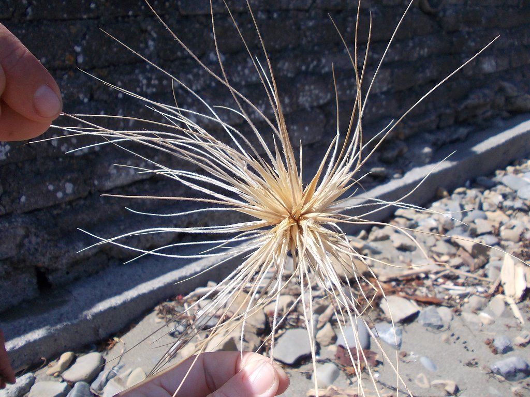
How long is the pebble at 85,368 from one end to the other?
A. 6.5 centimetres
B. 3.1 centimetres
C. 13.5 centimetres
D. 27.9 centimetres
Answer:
A
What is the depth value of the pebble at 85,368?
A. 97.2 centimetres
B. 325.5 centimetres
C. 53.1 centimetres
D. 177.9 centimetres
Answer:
A
